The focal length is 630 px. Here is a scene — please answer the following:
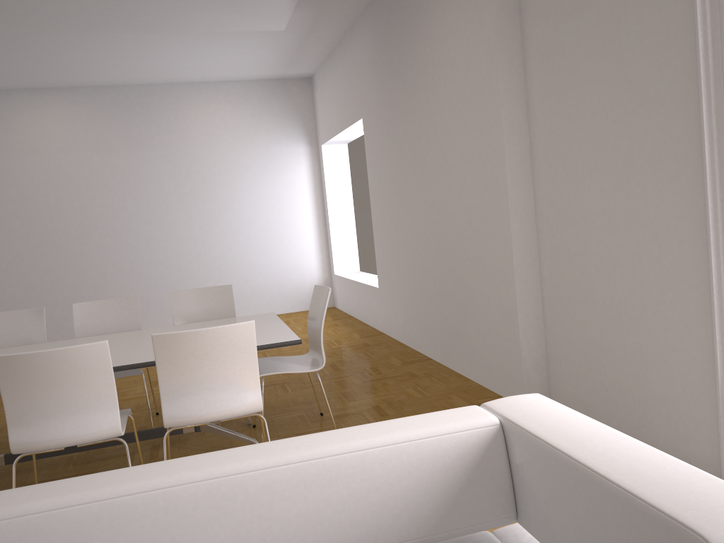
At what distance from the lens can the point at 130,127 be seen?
8.82 meters

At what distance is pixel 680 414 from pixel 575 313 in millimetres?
901

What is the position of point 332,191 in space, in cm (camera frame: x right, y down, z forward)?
(-44, -99, 938)

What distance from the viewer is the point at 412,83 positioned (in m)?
5.45

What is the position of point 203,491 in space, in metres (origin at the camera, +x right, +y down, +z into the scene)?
(-0.34, 0.50, 1.35)

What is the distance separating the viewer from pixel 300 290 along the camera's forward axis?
31.3ft

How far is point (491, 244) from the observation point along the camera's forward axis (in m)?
4.34

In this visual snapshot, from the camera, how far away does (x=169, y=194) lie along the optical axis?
8994 mm

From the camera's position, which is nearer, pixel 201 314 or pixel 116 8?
pixel 201 314

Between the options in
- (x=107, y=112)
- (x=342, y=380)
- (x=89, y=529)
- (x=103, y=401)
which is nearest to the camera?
(x=89, y=529)

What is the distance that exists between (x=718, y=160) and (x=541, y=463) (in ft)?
6.19

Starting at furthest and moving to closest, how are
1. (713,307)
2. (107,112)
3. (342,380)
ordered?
1. (107,112)
2. (342,380)
3. (713,307)

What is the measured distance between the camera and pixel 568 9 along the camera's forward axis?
3.51m

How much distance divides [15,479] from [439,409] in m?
2.55

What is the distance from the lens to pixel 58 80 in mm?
8181

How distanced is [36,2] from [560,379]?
194 inches

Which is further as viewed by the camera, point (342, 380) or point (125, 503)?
point (342, 380)

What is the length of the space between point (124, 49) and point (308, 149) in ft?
10.2

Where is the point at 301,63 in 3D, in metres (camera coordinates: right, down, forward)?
(-0.83, -2.66, 8.58)

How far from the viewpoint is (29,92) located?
8.47 metres

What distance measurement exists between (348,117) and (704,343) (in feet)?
18.2

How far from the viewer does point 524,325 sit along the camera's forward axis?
4107 millimetres

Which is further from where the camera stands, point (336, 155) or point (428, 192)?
point (336, 155)
